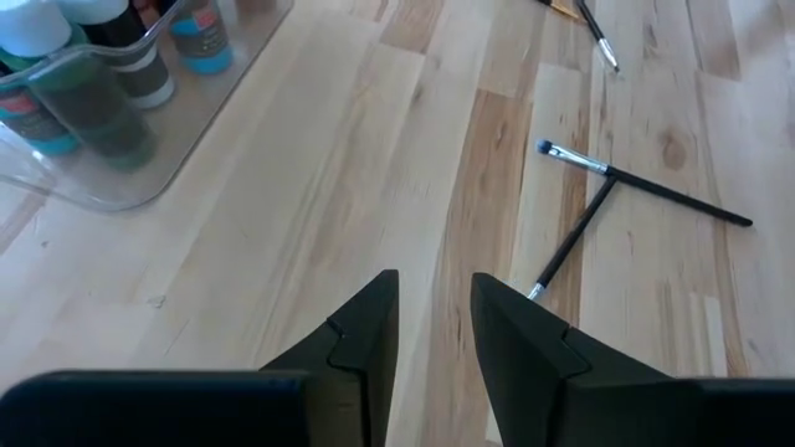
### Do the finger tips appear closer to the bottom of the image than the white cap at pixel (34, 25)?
Yes.

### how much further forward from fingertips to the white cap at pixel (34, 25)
81 mm in the pointing direction.

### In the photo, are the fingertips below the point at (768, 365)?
No.

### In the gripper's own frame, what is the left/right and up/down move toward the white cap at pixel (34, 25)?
Move the gripper 157 mm left and 77 mm up.

